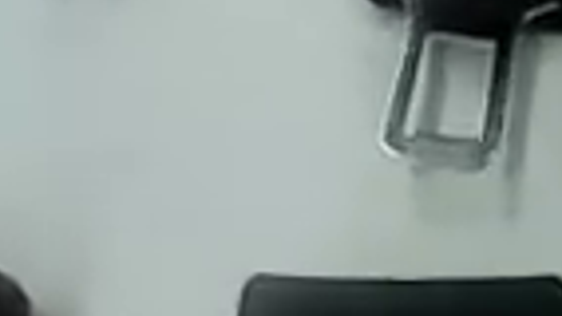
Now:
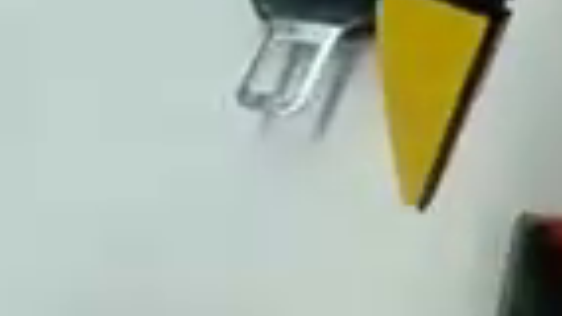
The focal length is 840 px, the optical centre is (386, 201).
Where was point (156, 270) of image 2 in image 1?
out of view
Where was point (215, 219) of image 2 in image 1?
[6, 82]
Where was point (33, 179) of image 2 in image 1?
out of view
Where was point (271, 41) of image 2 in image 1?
out of view
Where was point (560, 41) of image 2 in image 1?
out of view
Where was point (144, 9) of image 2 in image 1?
out of view
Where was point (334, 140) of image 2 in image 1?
out of view
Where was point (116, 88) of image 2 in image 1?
out of view
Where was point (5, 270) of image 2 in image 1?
out of view
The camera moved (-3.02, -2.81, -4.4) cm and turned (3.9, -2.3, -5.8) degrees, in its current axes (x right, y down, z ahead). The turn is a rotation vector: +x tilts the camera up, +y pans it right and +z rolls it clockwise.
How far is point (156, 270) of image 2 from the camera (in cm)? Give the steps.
Same point in image 1: out of view, so can't triangulate
Depth ≈ 21.7 cm
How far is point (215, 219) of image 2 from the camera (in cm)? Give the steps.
Same point in image 1: (6, 82)
Lens distortion: too large to triangulate
Depth ≈ 22.4 cm
